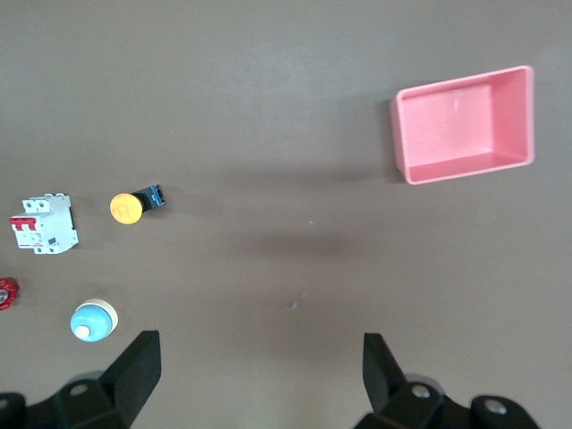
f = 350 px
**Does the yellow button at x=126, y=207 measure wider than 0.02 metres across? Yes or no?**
yes

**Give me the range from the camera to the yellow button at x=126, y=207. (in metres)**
0.420 metres

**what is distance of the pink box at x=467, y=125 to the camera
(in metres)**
0.452 metres

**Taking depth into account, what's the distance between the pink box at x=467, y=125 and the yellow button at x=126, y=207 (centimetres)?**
44.9 centimetres

